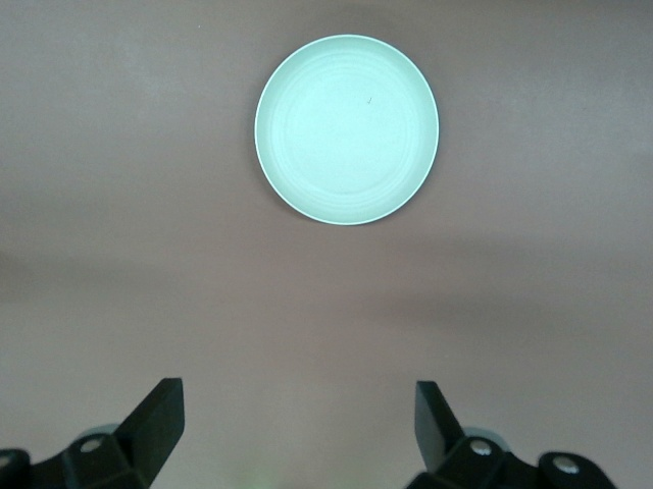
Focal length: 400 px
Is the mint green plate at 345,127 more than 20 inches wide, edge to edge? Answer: No.
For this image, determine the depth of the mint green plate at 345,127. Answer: ~50.2 centimeters.
